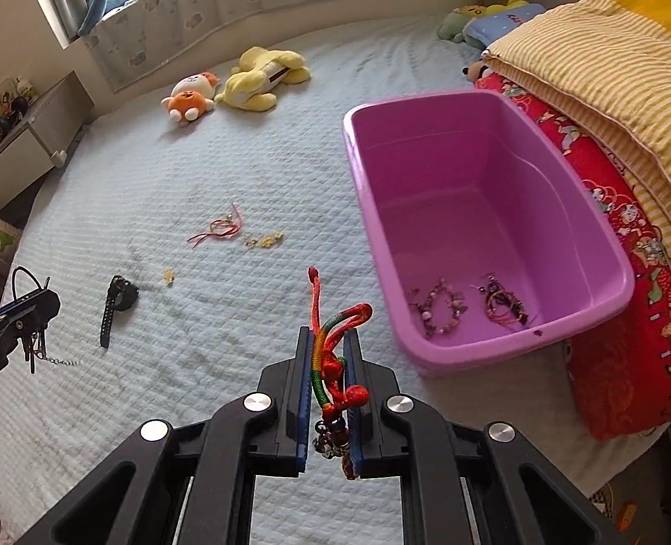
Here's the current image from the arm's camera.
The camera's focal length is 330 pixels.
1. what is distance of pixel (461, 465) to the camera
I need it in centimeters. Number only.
6.5
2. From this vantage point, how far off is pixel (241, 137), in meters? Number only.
0.714
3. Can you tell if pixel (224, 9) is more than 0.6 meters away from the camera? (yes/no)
Yes
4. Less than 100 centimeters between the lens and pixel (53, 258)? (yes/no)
Yes
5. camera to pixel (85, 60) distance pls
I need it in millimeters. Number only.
804
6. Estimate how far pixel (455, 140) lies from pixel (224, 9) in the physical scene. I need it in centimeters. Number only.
103.6
